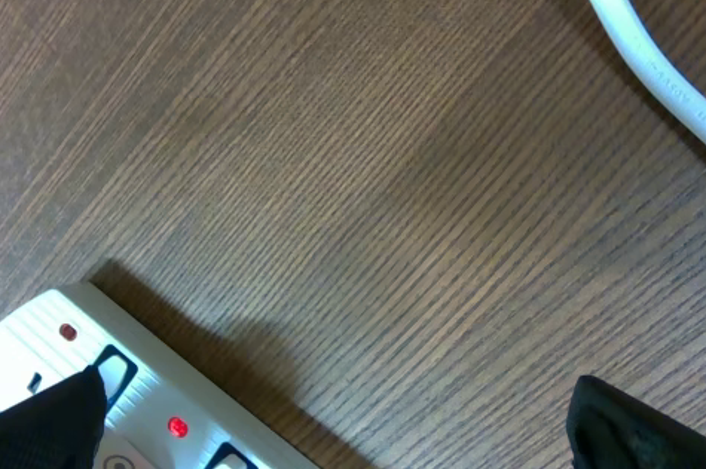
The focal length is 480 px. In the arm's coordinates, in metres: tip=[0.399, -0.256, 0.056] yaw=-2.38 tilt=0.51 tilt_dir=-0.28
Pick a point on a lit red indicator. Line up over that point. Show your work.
Lit red indicator: at (177, 429)
Going straight down, the gripper lands at: (391, 330)
Error right in the picture: about -0.068 m
Error up in the picture: about -0.033 m
Picture right, in the arm's axes = (cos(yaw), sin(yaw)) = (cos(-2.38), sin(-2.38)) = (-0.724, -0.690)
Picture up, in the arm's axes = (-sin(yaw), cos(yaw)) = (0.690, -0.724)
Move = error right * picture right + error up * picture up = -0.068 * (-0.724, -0.690) + (-0.033) * (0.690, -0.724) = (0.026, 0.071) m
Target = tip + move = (0.399, -0.256) + (0.026, 0.071) = (0.425, -0.185) m
Distance to move = sqrt(0.026^2 + 0.071^2) = 0.076 m
Lined up already (within 0.02 m)? 0.076 >= 0.02, so no
